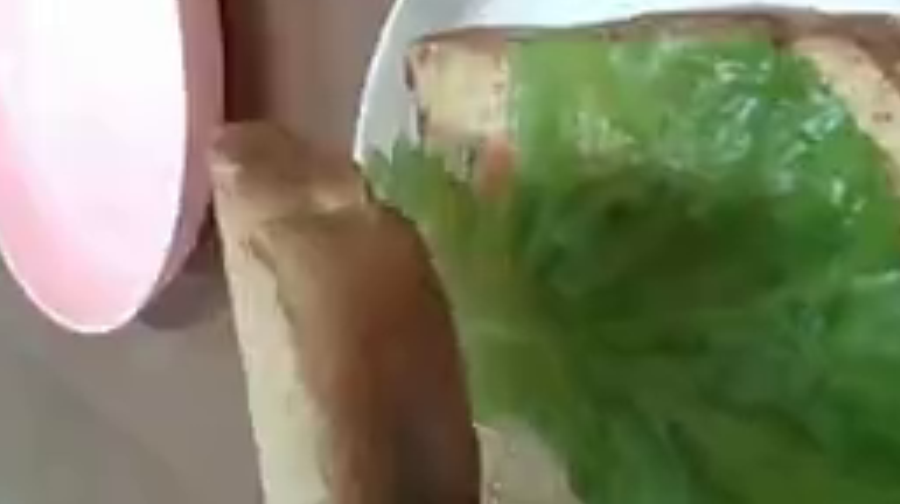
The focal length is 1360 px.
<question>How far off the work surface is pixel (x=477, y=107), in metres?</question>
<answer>approximately 0.025 m</answer>
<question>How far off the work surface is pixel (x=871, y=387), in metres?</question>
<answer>approximately 0.035 m</answer>
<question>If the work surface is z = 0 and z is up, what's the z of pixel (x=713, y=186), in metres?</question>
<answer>approximately 0.035 m</answer>
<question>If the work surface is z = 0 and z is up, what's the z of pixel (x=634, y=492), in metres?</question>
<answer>approximately 0.046 m</answer>
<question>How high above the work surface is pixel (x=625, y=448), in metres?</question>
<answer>approximately 0.046 m</answer>
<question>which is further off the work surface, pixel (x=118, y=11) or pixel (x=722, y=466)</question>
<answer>pixel (x=722, y=466)</answer>
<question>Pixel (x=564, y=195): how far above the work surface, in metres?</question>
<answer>approximately 0.040 m</answer>
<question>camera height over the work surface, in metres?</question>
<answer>approximately 0.210 m</answer>
